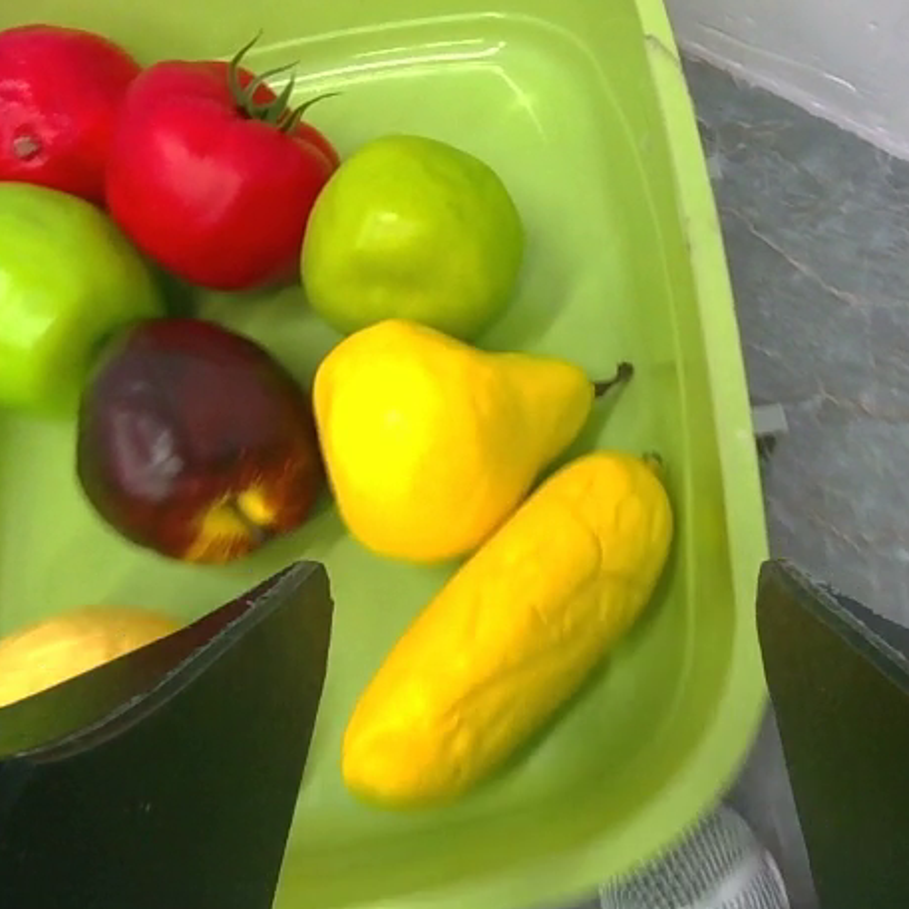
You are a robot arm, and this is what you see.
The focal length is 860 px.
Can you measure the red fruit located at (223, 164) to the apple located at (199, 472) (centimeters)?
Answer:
Roughly 10.5 cm.
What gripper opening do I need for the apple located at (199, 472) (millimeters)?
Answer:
Around 73 mm, I'd say.
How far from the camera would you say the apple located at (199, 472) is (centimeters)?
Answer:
Depth: 24.2 cm.
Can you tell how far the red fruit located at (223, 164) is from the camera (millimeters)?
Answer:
275 mm.
